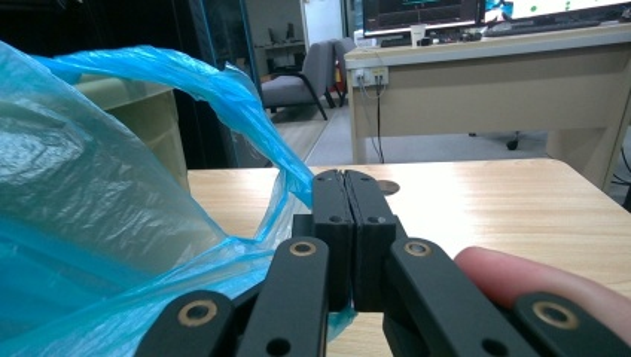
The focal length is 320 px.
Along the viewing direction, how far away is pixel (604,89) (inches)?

53.9in.

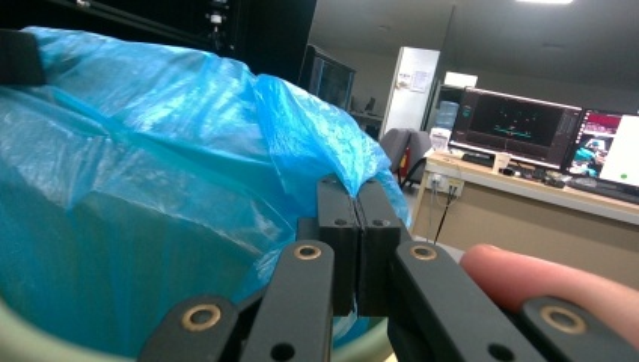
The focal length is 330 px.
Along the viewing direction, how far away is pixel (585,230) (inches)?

55.6in.

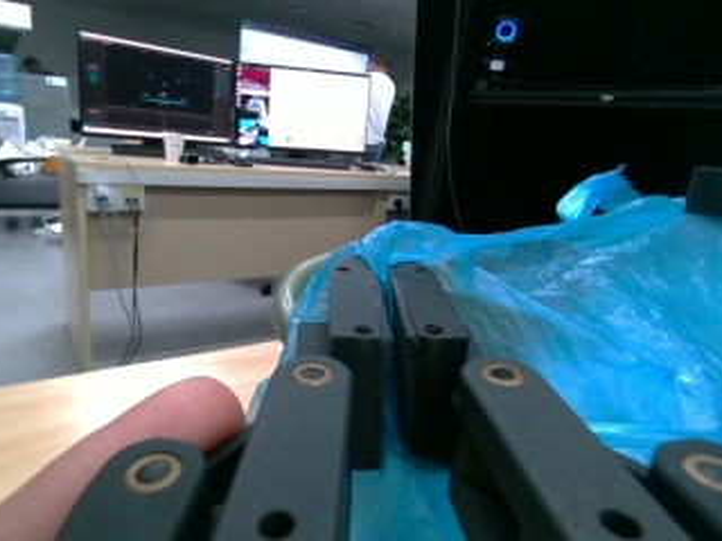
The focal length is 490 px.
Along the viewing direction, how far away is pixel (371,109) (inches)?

90.3in.

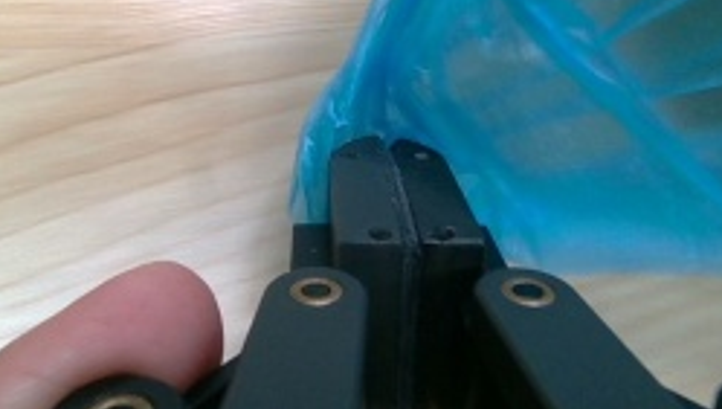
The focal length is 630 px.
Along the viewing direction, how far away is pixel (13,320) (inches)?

3.7in.

